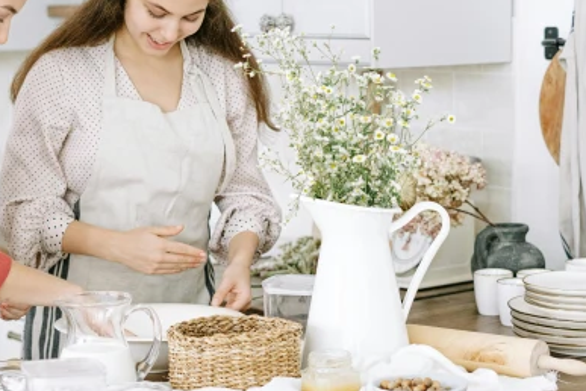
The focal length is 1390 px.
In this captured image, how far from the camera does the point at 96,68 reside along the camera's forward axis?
2800 mm

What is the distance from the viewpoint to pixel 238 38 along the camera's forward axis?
2979 mm

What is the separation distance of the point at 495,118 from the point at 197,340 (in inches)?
58.6

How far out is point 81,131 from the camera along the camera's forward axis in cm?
278

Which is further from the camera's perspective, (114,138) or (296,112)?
(114,138)

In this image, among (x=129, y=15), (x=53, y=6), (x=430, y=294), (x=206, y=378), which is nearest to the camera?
(x=206, y=378)

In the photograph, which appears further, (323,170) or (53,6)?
(53,6)

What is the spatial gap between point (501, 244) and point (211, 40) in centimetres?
78

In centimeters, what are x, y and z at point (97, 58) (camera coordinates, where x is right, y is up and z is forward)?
(-40, 28, 281)

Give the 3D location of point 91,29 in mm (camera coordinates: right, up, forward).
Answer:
(-409, 337, 2797)

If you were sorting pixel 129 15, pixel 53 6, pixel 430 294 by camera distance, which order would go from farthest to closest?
pixel 53 6, pixel 430 294, pixel 129 15

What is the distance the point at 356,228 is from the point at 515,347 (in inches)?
14.2

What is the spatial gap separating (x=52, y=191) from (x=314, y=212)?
2.10 ft

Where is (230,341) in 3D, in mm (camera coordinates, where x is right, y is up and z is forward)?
(-100, -235, 2235)

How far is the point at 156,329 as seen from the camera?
7.17 ft

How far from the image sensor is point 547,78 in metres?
3.30

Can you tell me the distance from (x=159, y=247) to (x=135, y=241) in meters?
0.06

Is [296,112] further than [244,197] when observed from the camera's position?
No

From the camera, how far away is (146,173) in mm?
2811

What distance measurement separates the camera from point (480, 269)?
10.1ft

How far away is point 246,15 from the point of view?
11.6ft

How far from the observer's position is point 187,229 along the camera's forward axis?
291 cm

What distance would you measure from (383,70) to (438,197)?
0.39 meters
